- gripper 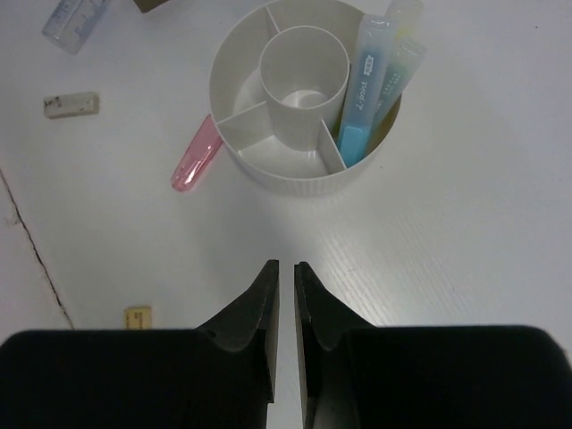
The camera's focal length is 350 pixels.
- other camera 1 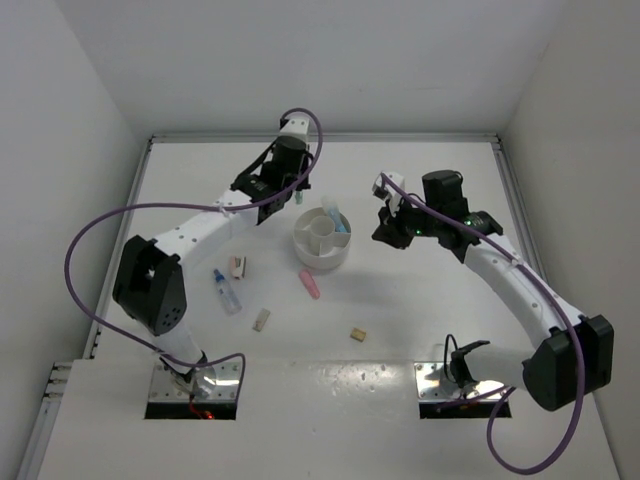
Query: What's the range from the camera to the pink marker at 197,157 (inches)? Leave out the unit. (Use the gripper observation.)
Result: 13.7
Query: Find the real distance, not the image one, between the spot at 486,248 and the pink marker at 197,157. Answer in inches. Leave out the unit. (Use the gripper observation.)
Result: 11.6
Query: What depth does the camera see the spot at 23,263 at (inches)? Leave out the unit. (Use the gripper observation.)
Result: 13.8
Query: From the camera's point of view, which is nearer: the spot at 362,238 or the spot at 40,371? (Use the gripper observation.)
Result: spot at 40,371
